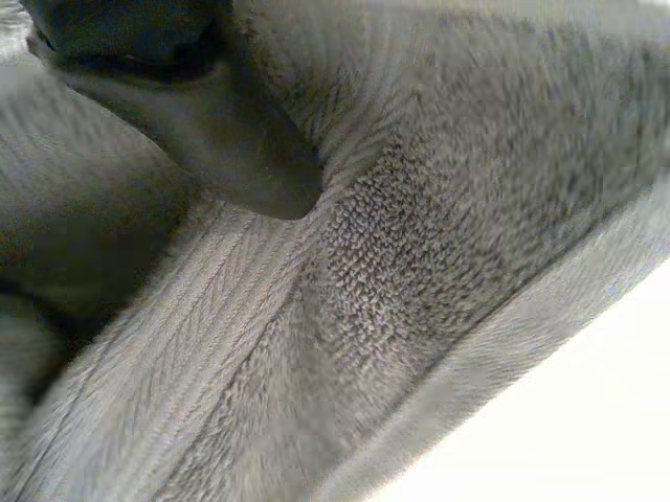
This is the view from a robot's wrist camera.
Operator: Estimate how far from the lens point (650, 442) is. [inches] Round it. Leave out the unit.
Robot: 18
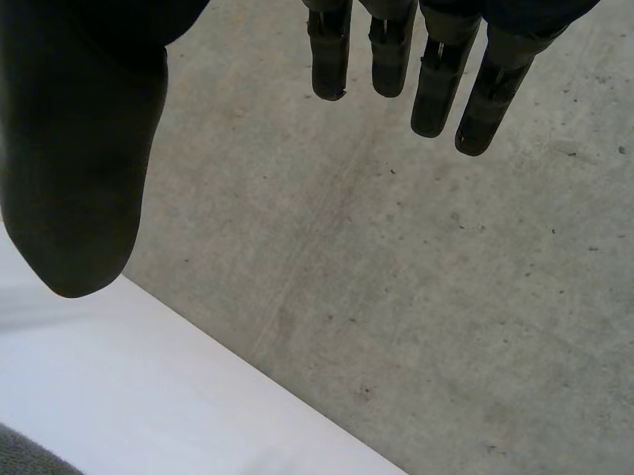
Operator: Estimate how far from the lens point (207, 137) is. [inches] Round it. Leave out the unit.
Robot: 31
